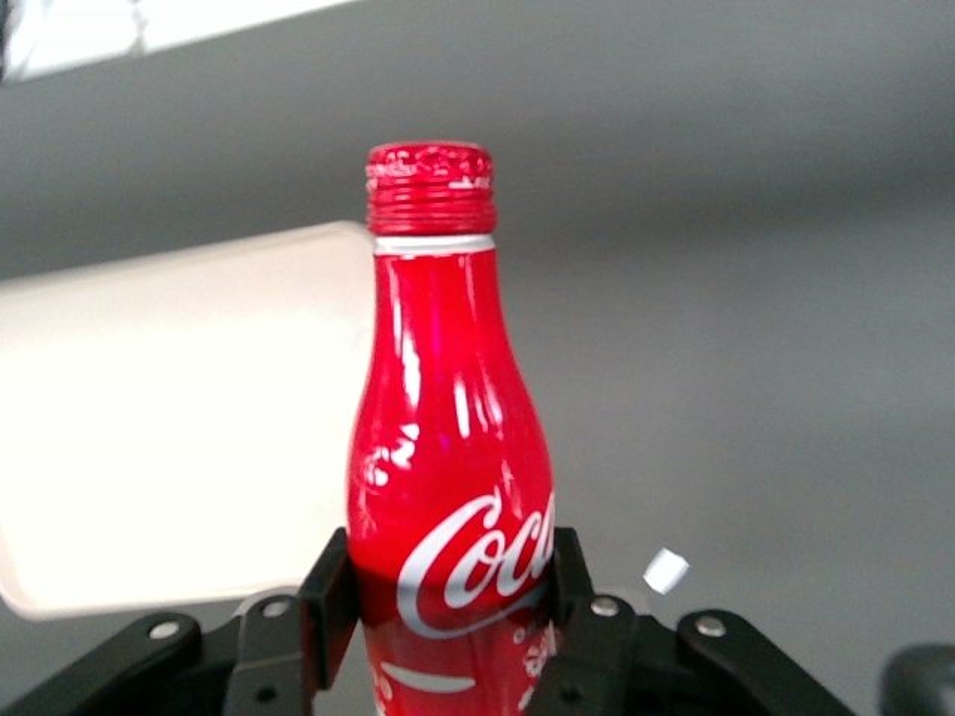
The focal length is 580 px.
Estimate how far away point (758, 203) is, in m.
0.381
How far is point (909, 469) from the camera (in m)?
0.383
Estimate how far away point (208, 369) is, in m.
0.438
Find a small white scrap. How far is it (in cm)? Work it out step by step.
Position in the image: (666, 569)
Edge pixels: (651, 589), (678, 555)
Apparent size = √((678 - 651)² + (589 - 555)²) = 43 px
Physical size ≈ 3.2 cm
Distance = focal length · physical size / apparent size = 580 · 3.2 / 43 = 43.2 cm
